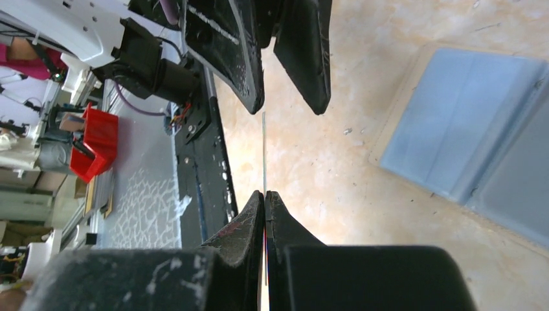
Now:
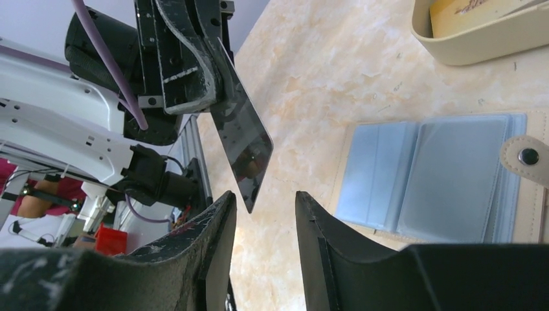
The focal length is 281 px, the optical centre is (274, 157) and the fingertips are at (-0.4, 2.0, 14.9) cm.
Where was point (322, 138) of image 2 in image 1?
[377, 53]
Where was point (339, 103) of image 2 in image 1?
[413, 6]
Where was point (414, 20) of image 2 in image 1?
out of view
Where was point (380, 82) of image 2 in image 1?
out of view
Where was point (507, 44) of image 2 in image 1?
out of view
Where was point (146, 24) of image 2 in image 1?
out of view
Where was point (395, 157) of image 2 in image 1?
[492, 106]
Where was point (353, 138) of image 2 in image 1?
[429, 64]
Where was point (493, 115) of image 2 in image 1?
out of view
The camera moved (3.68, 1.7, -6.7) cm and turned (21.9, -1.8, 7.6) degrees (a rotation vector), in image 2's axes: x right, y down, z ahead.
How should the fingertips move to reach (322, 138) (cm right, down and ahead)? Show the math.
Same point in image 1: (377, 53)
Lens distortion: small
With the camera's turn undone = (377, 53) rotated by (-21.9, 1.8, -7.6) degrees = (373, 152)
Shift in x = 373 - 322 = 51 px
Pixels from centre = 373 - 274 = 99 px
Depth = (focal length * move right - pixels from centre * move ahead) / shift = (281 * 3.68 - 99 * (-6.7)) / 51 = (1034.08 - (-663.3)) / 51 = 1697.38 / 51 = 33.3 cm
Right of the camera = (x - centre x) * depth / focal length = (322 - 274) * 33.3 / 281 = 5.7 cm
Down from the camera = (y - centre y) * depth / focal length = (138 - 157) * 33.3 / 281 = -2.3 cm
From the fingertips = (right, down, depth) - fingertips = (5.7, -2.3, 33.3) - (-0.4, 2.0, 14.9) = (6.1, -4.3, 18.4) cm
If I closed now, would that point be between the fingertips? no
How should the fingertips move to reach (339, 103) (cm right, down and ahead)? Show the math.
Same point in image 1: (413, 6)
Lens distortion: small
With the camera's turn undone = (413, 6) rotated by (-21.9, 1.8, -7.6) degrees = (394, 109)
Shift in x = 394 - 339 = 55 px
Pixels from centre = 394 - 274 = 120 px
Depth = (focal length * move right - pixels from centre * move ahead) / shift = (281 * 3.68 - 120 * (-6.7)) / 55 = (1034.08 - (-804)) / 55 = 1838.08 / 55 = 33.4 cm
Right of the camera = (x - centre x) * depth / focal length = (339 - 274) * 33.4 / 281 = 7.7 cm
Down from the camera = (y - centre y) * depth / focal length = (103 - 157) * 33.4 / 281 = -6.4 cm
From the fingertips = (right, down, depth) - fingertips = (7.7, -6.4, 33.4) - (-0.4, 2.0, 14.9) = (8.1, -8.4, 18.5) cm
If I closed now, would that point be between the fingertips? no
